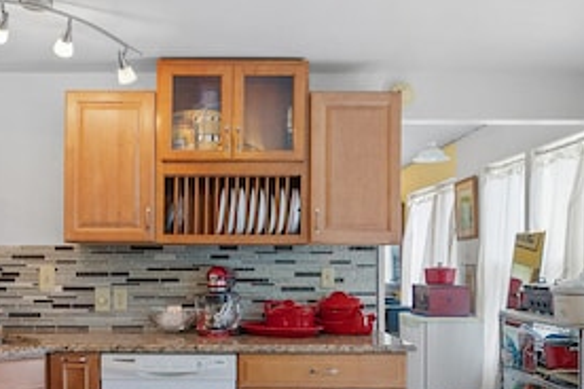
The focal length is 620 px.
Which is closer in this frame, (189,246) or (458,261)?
(189,246)

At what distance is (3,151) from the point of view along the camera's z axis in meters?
3.34

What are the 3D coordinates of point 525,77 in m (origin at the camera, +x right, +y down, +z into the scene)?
(1.25, -0.61, 3.77)

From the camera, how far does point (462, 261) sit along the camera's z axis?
19.7 feet

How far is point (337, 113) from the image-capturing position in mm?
3269

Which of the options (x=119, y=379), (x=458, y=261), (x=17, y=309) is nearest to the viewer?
(x=119, y=379)

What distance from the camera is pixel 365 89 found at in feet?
11.9

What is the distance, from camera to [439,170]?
267 inches

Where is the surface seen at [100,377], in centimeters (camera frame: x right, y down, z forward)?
(-87, 83, 264)

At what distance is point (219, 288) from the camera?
3.23 m

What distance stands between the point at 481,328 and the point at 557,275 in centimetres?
75

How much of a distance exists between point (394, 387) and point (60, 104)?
2315 mm

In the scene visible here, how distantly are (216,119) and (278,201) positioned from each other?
519 mm

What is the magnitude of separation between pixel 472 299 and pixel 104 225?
360cm

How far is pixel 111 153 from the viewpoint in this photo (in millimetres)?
3079

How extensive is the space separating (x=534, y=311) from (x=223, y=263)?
5.58 ft

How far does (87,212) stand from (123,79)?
68 centimetres

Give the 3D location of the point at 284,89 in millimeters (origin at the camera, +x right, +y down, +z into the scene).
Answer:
(-55, -514, 3300)

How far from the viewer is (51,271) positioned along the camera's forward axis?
10.7 ft

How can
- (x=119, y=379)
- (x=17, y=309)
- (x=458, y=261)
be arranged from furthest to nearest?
(x=458, y=261) > (x=17, y=309) > (x=119, y=379)

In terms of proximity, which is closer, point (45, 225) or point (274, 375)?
point (274, 375)

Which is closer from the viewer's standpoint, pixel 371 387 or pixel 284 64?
pixel 371 387

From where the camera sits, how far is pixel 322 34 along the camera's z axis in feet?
10.1
